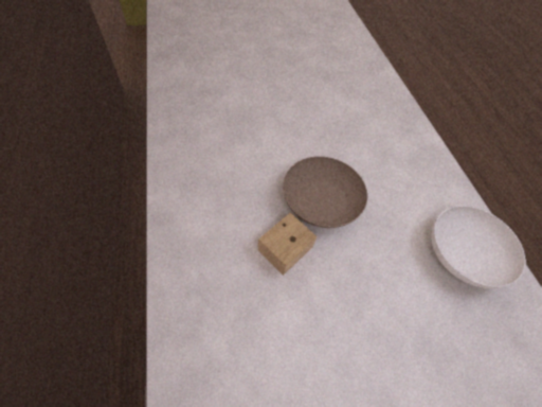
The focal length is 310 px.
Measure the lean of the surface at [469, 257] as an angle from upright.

90°

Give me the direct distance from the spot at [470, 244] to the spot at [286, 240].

29.9 cm

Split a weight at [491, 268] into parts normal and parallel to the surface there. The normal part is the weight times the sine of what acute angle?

58°

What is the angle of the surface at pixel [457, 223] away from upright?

50°

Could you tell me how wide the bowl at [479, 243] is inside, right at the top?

12.5 cm

